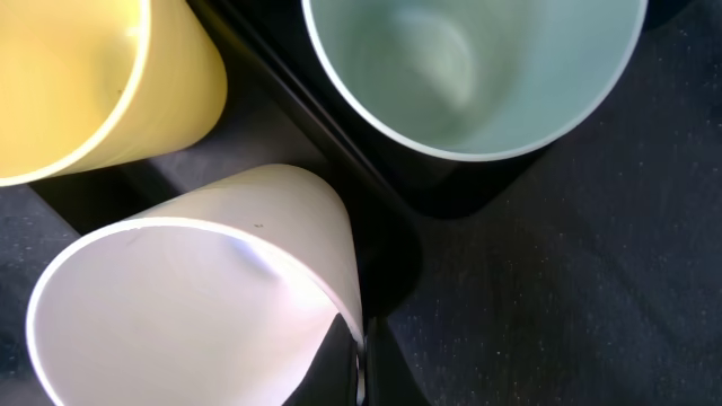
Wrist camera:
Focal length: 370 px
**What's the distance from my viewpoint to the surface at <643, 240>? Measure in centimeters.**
approximately 17.4 centimeters

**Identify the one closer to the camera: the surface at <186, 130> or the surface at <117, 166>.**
the surface at <186, 130>

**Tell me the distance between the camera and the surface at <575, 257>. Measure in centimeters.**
approximately 17.6 centimeters

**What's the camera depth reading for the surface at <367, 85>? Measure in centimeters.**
approximately 16.4 centimeters

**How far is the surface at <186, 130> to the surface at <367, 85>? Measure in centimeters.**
approximately 7.7 centimeters

